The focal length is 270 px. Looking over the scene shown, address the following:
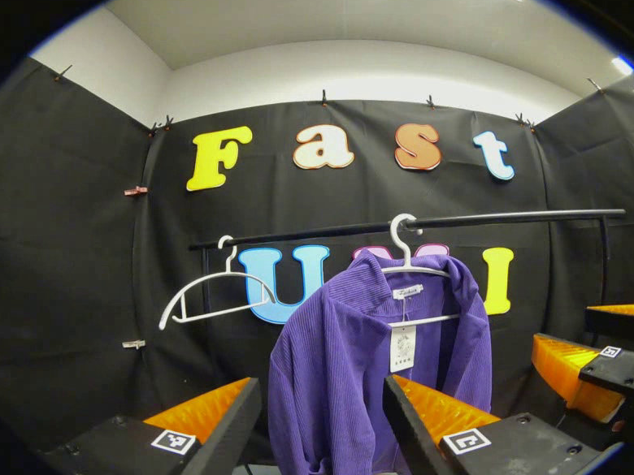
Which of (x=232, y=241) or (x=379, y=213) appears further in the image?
(x=379, y=213)

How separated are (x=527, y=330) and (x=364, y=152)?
44.12 inches

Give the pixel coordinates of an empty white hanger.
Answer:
[213, 295]

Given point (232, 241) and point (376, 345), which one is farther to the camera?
point (232, 241)

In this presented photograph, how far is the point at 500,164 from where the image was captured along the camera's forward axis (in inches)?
35.05

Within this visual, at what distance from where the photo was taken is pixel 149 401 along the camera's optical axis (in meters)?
0.755

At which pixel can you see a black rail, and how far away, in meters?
(501, 219), 0.326 meters

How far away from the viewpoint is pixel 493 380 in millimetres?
776

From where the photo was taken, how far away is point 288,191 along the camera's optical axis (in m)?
0.954

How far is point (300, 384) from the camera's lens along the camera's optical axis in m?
0.325

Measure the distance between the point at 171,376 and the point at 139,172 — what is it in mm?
1049

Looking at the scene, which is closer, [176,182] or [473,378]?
[473,378]

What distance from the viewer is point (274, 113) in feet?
3.330

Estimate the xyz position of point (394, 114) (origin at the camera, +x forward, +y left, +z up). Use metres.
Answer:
(0.980, -0.328, 0.617)

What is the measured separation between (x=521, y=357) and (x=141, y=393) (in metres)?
1.711

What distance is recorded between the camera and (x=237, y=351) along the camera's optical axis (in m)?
0.882

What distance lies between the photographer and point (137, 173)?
95.1 cm

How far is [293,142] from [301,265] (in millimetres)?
557

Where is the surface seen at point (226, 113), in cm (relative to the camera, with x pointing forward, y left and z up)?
(103.0, 41.8, 66.2)

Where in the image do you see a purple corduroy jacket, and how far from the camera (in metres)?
[363,368], 0.375 metres
